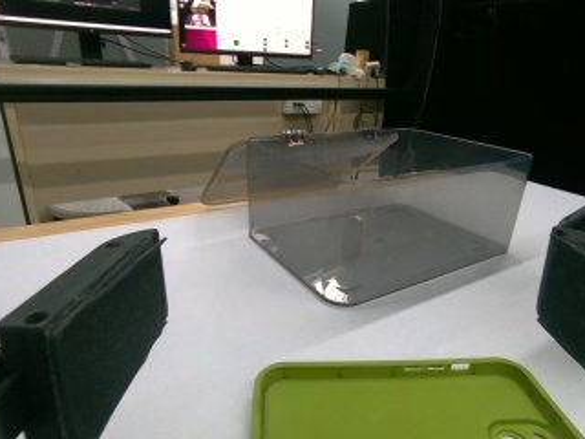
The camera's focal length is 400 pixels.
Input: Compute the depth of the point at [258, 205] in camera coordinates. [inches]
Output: ~14.8 inches
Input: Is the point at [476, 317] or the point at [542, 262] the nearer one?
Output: the point at [476, 317]
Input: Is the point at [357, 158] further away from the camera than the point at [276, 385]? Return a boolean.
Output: true
